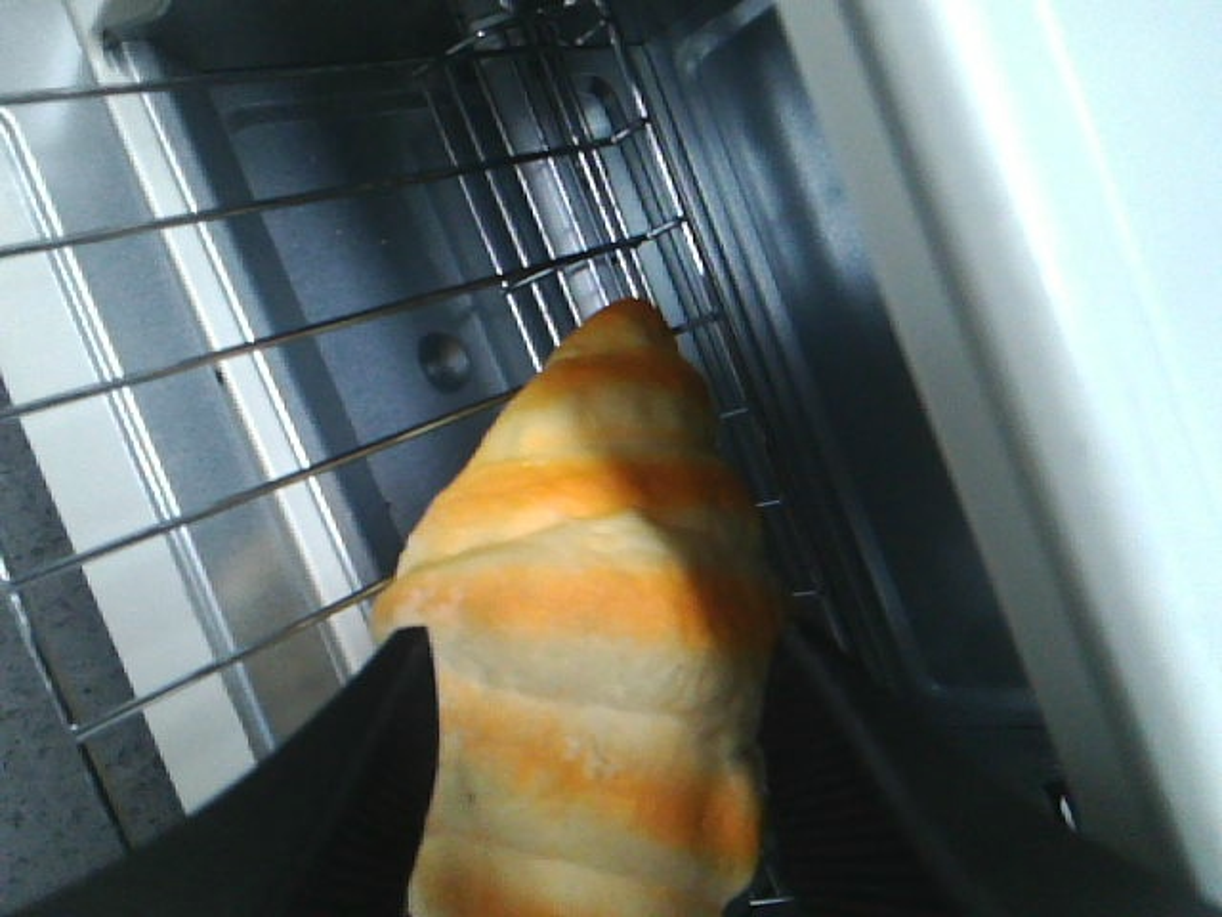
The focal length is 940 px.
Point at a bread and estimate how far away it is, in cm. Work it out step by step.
Pixel: (583, 577)
Edges: (377, 608), (778, 608)
Apparent span = 778 − 377 = 401 px
Physical span ≈ 5.4 cm
Distance from the camera = focal length × physical span ÷ apparent span = 940 × 5.4 ÷ 401 = 12.7 cm
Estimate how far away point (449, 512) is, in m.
0.134
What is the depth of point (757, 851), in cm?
9.6
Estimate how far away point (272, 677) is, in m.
0.187
